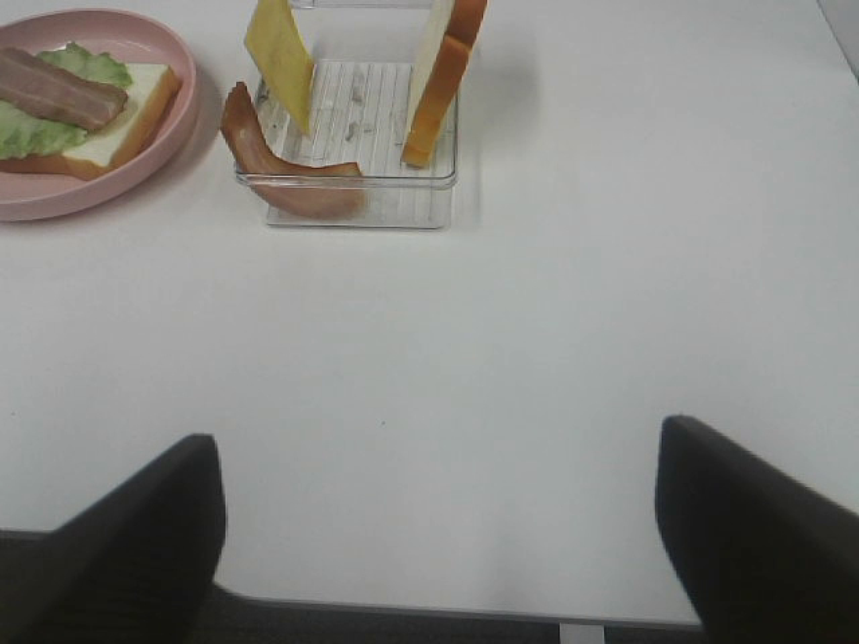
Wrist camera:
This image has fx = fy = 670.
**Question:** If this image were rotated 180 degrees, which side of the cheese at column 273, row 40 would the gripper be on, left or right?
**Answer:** left

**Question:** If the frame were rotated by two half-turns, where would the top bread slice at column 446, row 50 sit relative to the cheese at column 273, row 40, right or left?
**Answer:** right

